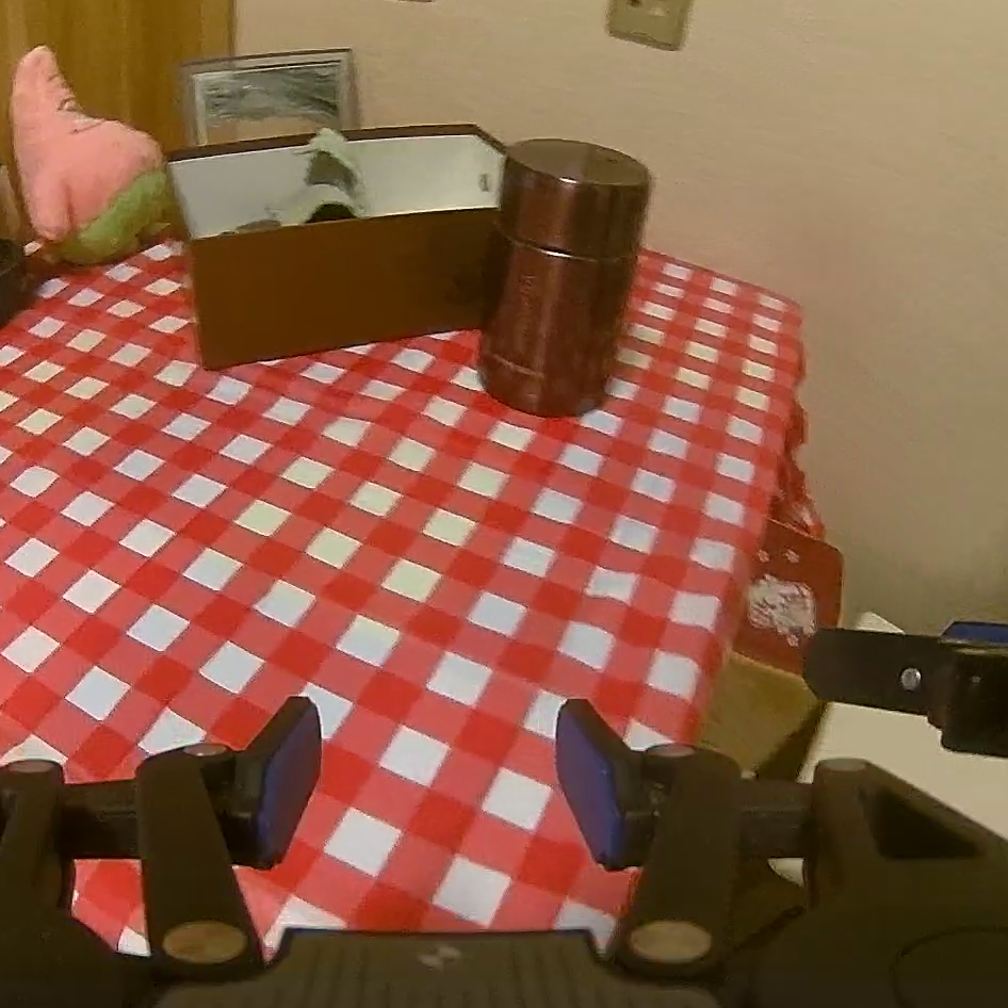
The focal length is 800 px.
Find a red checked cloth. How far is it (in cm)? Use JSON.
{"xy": [78, 546], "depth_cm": 46.9}
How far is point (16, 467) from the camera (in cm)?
51.9
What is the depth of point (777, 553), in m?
0.864
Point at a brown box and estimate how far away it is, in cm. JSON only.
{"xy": [392, 272], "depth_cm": 62.5}
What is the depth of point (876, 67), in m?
0.626
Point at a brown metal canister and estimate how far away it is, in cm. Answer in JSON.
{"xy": [564, 247], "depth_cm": 51.6}
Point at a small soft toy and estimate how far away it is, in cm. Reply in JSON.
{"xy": [96, 180], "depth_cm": 68.1}
